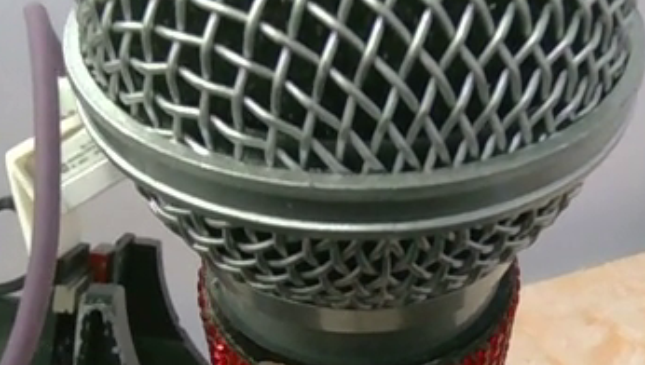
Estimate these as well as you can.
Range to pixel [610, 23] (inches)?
about 2.7 inches
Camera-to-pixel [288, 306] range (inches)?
about 3.2 inches
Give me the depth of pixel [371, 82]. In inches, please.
about 2.5 inches
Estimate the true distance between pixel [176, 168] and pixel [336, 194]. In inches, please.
about 0.6 inches
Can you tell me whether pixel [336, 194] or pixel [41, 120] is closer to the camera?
pixel [336, 194]
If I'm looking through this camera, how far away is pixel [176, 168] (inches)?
about 2.8 inches
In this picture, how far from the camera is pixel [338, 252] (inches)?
about 2.8 inches
